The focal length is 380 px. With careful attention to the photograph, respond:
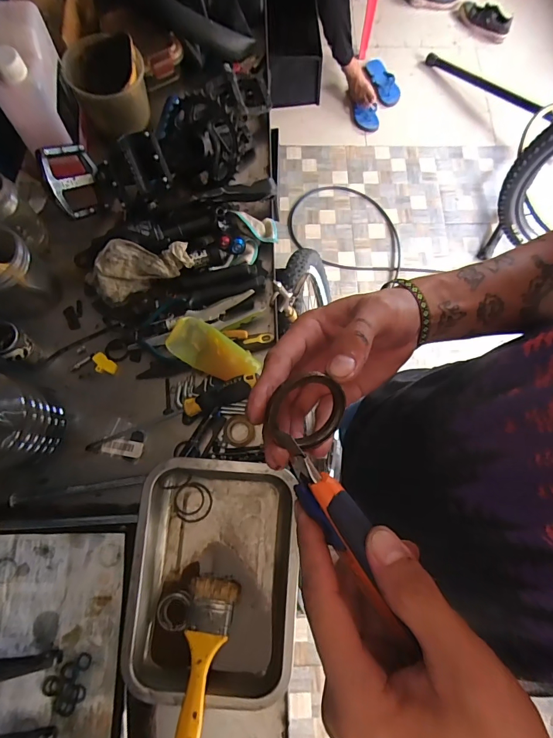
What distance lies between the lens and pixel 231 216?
22.23 inches

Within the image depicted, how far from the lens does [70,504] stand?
0.490m

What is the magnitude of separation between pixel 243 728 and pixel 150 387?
0.423 m

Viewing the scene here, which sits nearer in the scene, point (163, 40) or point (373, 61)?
point (163, 40)

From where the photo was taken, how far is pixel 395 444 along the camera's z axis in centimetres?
43.0

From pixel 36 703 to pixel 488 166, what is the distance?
2257mm

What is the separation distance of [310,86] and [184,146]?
21.58 inches

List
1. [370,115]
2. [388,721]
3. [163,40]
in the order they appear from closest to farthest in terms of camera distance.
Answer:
[388,721], [163,40], [370,115]

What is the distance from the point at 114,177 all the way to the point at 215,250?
200mm

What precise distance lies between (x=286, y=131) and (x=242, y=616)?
181.7cm

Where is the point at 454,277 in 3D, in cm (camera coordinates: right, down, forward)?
(14.9, -7.7, 31.8)

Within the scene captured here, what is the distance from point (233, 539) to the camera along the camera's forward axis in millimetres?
477

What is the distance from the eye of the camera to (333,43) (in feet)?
5.178

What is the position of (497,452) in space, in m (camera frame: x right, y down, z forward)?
(0.159, 0.060, 0.273)

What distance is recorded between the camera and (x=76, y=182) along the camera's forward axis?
0.548 m

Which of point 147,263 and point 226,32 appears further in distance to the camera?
point 226,32

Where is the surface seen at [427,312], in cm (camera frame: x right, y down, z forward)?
(11.9, -4.4, 29.8)

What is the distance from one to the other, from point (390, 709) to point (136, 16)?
841 millimetres

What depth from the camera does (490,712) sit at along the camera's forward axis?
14.9cm

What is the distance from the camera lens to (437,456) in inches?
13.62

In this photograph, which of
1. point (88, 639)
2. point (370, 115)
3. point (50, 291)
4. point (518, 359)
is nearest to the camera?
point (518, 359)

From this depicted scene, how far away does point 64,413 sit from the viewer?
0.519 meters
